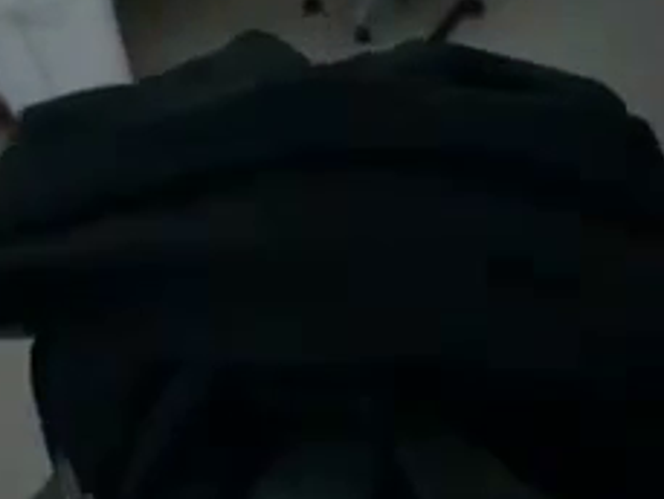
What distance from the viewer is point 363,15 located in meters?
3.029

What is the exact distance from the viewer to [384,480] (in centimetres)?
8.4

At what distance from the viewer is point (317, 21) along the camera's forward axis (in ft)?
10.254

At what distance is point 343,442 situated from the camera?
9.2cm

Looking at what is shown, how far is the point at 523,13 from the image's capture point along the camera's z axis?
308.6cm
